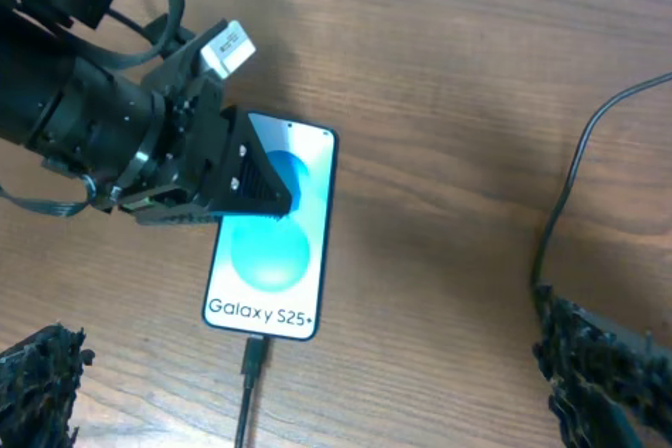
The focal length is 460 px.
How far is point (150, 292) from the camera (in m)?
0.322
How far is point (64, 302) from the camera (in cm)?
32.3
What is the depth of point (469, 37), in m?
0.396
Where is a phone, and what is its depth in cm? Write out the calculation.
Location: (265, 280)
Endpoints: (258, 332), (293, 121)
Span in the image = sqrt((293 - 258)^2 + (332 - 121)^2) = 214 px
Real span: about 15.7 cm
Distance = focal length * real span / span in the image = 460 * 15.7 / 214 = 33.7 cm
